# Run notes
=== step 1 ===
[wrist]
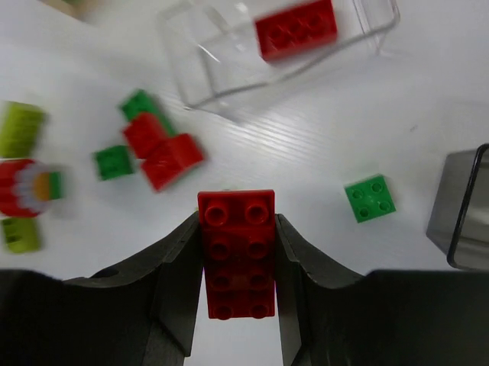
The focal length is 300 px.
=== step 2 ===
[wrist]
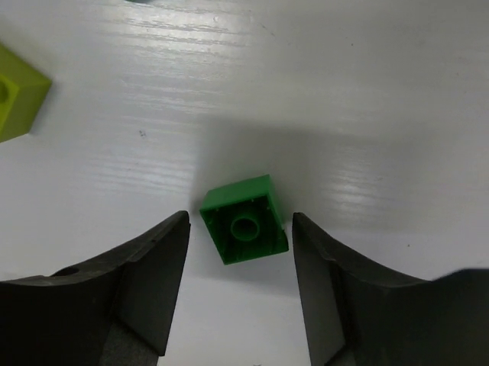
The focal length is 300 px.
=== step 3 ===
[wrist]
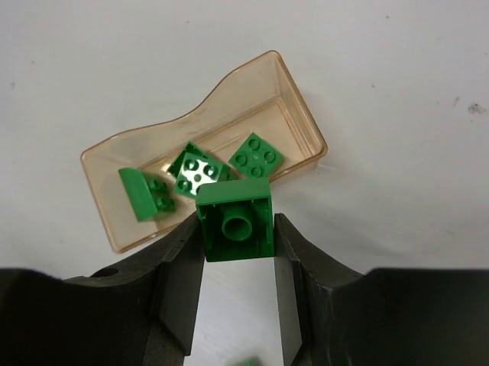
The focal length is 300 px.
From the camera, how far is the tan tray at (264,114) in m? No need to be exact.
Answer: 0.26m
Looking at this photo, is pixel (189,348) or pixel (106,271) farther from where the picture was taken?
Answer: pixel (189,348)
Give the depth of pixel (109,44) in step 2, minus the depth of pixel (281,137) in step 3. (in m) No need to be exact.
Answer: -0.13m
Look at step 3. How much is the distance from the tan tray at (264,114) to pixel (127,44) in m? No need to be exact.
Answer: 0.16m
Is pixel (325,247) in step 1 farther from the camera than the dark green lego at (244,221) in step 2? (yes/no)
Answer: yes
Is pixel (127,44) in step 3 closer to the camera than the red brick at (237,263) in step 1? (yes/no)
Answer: no
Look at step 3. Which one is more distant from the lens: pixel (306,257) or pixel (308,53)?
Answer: pixel (308,53)
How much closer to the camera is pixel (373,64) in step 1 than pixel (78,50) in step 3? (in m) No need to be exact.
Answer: 0.05m
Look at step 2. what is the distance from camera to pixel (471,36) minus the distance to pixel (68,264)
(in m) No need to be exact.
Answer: -0.06m
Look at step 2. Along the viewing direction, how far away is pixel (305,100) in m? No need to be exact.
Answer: 0.13m
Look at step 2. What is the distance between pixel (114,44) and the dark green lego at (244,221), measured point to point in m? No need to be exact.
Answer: 0.09m
